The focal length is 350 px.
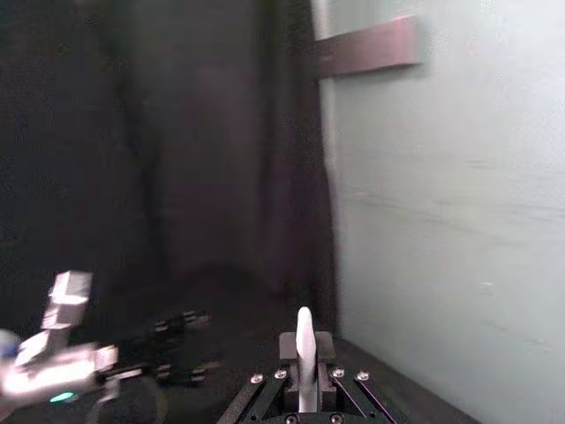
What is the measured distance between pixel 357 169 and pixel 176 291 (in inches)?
21.57

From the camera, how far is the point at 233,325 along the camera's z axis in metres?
0.698

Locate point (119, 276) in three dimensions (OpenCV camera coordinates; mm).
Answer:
(-401, 159, 853)

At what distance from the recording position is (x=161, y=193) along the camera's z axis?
2.790 ft

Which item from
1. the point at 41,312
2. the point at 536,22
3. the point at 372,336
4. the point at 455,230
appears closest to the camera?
the point at 536,22

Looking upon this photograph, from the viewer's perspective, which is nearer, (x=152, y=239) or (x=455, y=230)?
(x=455, y=230)

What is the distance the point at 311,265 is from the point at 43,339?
0.723 meters

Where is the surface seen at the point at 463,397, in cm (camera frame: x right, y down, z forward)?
(42.6, 43.6, 81.0)

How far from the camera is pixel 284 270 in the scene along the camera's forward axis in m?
1.016

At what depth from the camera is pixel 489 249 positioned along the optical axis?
0.679 meters

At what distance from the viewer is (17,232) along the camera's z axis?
72.8 cm

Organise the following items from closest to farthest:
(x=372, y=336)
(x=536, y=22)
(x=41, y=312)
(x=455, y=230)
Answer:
(x=536, y=22) → (x=455, y=230) → (x=41, y=312) → (x=372, y=336)

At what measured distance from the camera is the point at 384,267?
35.46 inches

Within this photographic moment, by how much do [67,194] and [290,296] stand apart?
0.635 meters

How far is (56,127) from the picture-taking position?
27.98 inches

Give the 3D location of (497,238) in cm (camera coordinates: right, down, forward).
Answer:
(41.3, 4.9, 66.2)

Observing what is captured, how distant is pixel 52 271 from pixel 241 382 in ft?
1.723

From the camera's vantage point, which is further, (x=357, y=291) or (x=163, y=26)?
(x=357, y=291)

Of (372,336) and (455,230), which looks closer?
(455,230)

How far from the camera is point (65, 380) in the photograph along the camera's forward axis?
1.332ft

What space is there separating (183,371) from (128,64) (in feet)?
2.083

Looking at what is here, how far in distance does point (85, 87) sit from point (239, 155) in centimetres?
36.7

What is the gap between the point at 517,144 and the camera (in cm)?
59.7
